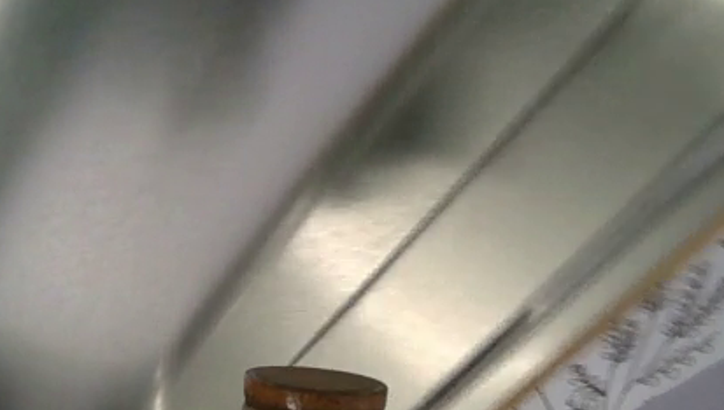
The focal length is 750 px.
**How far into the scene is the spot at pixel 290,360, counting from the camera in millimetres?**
around 171 mm

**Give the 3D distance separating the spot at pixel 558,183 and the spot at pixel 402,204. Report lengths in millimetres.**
around 34 mm

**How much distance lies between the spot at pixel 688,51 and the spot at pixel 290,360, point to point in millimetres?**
around 103 mm

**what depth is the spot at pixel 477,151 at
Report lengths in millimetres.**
around 154 mm

